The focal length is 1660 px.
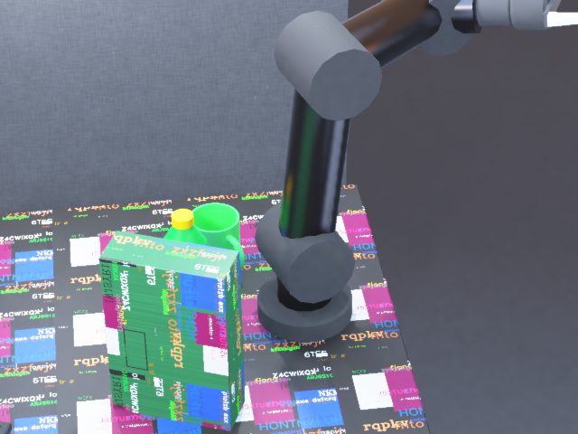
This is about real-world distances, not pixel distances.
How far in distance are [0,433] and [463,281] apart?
163.2 cm

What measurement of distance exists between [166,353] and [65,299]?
0.323 meters

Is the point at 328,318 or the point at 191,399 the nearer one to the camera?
the point at 191,399

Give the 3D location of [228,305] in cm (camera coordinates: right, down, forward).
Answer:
(-7.4, 10.7, 202.0)

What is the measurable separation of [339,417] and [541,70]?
230.1 centimetres

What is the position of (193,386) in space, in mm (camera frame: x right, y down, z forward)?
(-121, 214, 2101)

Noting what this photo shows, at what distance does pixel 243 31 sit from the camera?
102.15 inches

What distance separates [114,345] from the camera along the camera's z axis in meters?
2.101

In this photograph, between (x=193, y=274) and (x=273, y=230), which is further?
(x=273, y=230)

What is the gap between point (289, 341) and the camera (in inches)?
89.53

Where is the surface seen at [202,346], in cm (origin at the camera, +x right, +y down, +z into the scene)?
(-10.7, 16.1, 205.8)

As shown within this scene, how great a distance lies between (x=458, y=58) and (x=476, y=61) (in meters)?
0.049

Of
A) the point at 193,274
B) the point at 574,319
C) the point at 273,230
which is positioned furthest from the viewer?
the point at 574,319

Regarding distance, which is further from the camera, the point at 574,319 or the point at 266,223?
the point at 574,319

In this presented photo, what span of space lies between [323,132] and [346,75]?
93 millimetres

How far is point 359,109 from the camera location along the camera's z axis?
2096 mm

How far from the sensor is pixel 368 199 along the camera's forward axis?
12.511ft

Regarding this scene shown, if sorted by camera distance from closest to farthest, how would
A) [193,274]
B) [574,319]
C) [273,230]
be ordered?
1. [193,274]
2. [273,230]
3. [574,319]

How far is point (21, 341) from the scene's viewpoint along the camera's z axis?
228.1 cm

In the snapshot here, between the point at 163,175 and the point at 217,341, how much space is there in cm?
72.9

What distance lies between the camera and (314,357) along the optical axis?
224.6 cm

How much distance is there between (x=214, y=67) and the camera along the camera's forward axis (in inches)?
103.35

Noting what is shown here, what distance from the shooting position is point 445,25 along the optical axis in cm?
230.1
